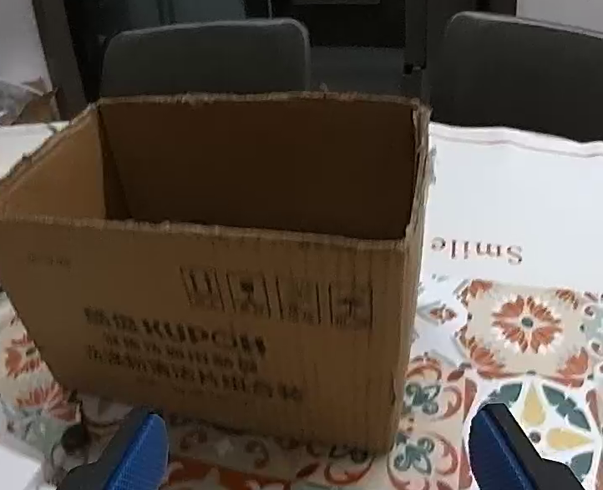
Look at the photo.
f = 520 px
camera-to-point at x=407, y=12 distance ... 1.513m
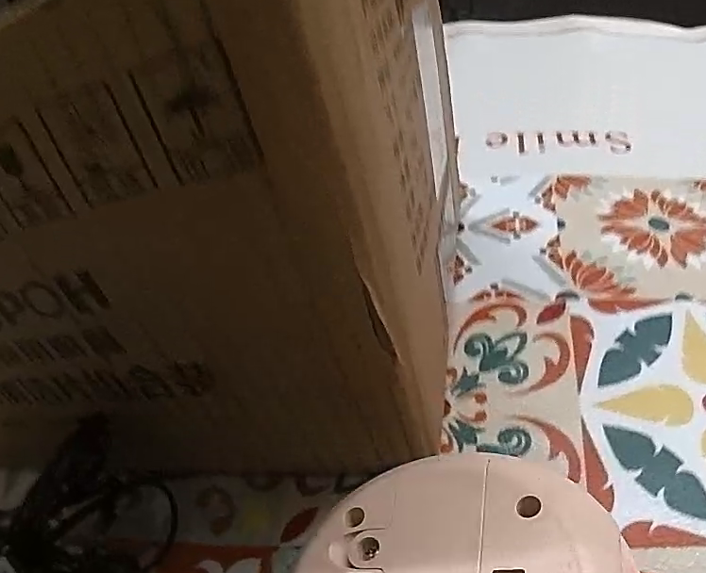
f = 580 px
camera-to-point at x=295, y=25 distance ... 0.079m
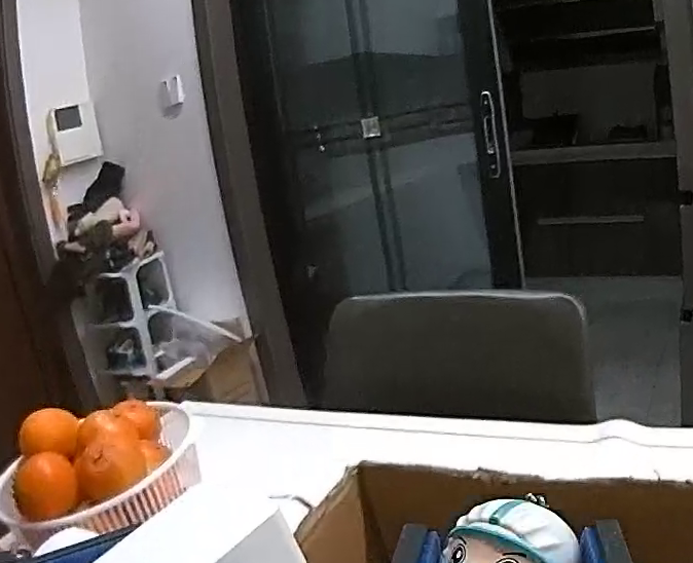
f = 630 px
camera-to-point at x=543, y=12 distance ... 3.116m
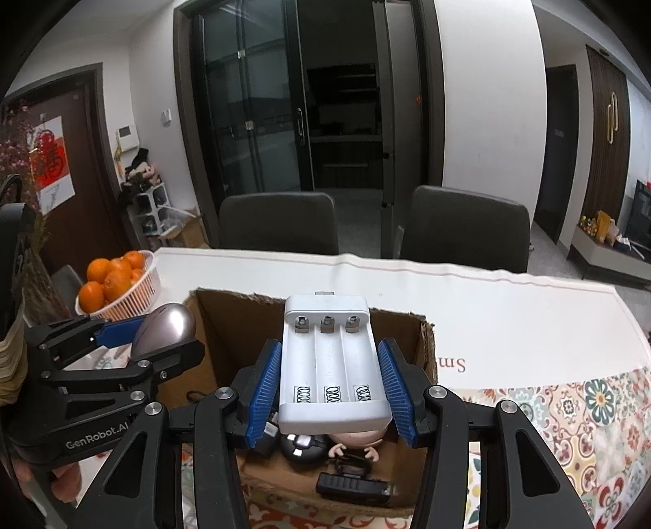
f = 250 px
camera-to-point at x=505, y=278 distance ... 0.440m
